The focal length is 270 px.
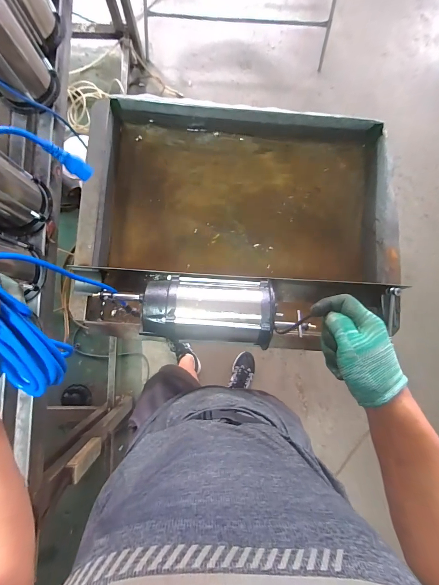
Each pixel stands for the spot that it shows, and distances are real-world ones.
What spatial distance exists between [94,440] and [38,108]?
3.037 ft

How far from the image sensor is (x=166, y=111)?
700 millimetres

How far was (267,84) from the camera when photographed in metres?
1.477

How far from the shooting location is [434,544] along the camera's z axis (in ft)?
0.965

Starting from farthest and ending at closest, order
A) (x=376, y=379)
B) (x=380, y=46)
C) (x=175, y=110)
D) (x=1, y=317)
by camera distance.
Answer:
(x=380, y=46), (x=175, y=110), (x=376, y=379), (x=1, y=317)

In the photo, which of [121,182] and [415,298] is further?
[415,298]

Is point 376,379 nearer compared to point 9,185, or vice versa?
point 376,379

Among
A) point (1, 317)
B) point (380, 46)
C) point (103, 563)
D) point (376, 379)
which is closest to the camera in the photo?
point (103, 563)

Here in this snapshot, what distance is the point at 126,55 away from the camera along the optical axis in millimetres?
1261

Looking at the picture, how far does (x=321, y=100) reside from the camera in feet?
4.918

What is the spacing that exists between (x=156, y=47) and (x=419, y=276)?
6.178 ft

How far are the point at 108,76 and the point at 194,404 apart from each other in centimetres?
178.5

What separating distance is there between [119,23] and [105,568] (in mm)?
1811

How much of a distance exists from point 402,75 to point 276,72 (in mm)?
663

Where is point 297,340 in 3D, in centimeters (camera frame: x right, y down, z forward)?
(18.0, 11.0, 63.0)

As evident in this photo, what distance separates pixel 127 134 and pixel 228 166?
295 millimetres

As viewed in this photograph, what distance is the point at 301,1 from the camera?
1.520 metres

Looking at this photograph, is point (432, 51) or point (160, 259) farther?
point (432, 51)

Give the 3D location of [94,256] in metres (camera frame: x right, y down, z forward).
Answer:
(-0.295, -0.085, 0.647)

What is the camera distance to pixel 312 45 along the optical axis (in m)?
1.503

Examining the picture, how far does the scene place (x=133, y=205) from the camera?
791 millimetres

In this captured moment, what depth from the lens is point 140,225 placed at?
80.0 cm

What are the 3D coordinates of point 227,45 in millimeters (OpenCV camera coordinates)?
(47, -1361, 1509)
